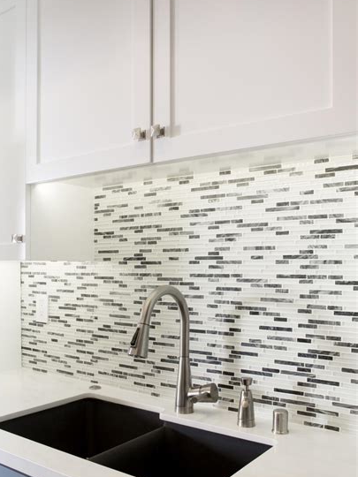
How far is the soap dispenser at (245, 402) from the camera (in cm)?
135.4
